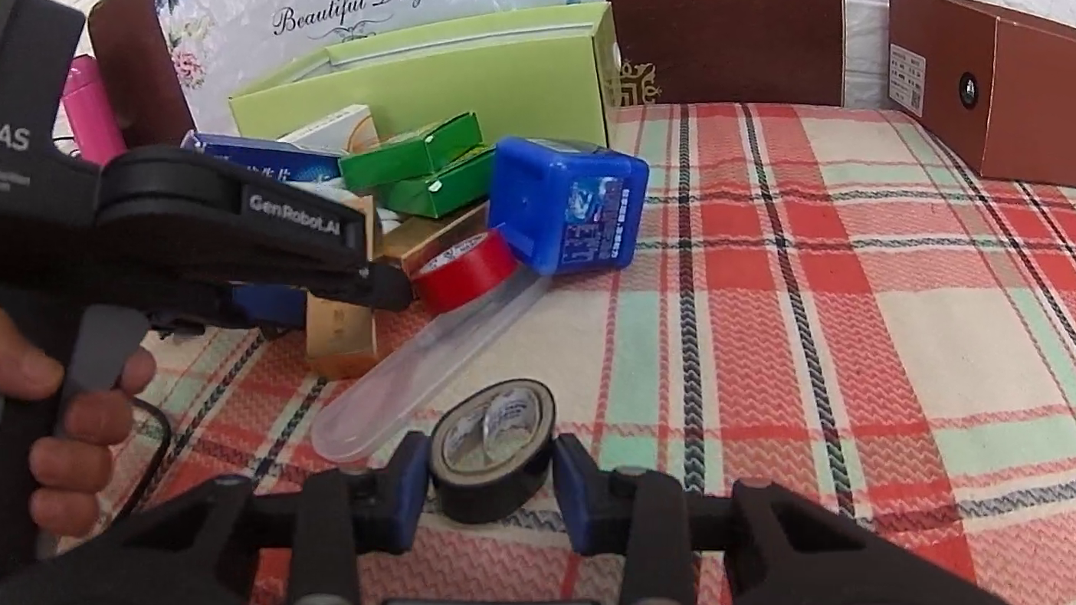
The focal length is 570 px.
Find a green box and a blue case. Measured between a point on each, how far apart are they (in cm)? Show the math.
Green box: at (411, 155), depth ~ 28.6 cm
Blue case: at (565, 203), depth ~ 23.8 cm
Gap in the image plane ~ 8.0 cm
Depth gap = 28.6 - 23.8 = 4.8 cm
Total distance = sqrt(gap in the image plane**2 + depth gap**2) = sqrt(8.0**2 + 4.8**2) = 9.3 cm
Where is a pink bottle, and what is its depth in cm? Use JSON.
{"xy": [88, 110], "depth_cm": 55.5}
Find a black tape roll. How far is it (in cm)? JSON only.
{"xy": [493, 442], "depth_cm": 14.6}
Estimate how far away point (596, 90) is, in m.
0.32
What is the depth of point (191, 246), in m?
0.14
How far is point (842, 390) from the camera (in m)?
0.18
